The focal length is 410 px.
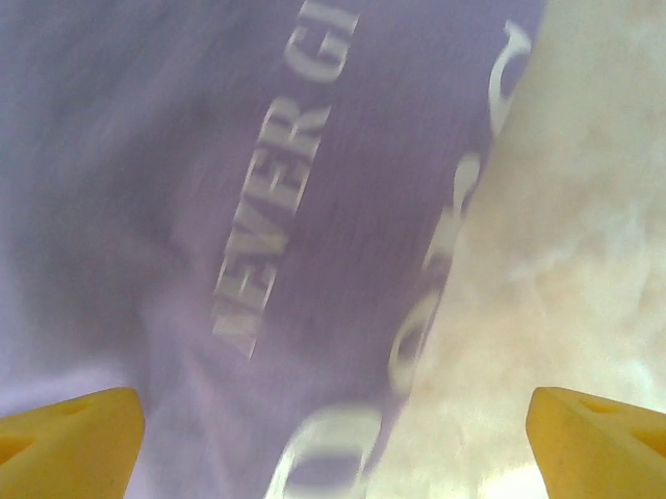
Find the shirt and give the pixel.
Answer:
[259,208]

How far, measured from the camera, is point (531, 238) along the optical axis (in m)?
0.120

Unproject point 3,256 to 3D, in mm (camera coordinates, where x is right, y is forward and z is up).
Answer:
(-92, 113, -1)

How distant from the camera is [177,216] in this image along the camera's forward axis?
0.378 feet

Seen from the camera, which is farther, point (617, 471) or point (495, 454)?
point (495, 454)

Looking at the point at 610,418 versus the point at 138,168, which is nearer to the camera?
the point at 610,418

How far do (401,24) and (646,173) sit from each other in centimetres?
8.1

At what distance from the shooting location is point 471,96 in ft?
0.375

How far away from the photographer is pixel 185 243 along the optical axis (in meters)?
0.115

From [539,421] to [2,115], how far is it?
0.160 meters

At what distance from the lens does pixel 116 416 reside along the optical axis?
8.4cm

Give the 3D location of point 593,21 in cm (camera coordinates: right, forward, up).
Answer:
(7.1, 11.1, 6.4)

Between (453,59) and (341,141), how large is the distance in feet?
0.129

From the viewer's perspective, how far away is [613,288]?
11.9 centimetres

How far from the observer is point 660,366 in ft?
0.395

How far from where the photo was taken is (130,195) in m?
0.115

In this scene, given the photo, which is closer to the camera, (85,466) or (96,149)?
(85,466)

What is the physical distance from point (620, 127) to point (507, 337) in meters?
0.068
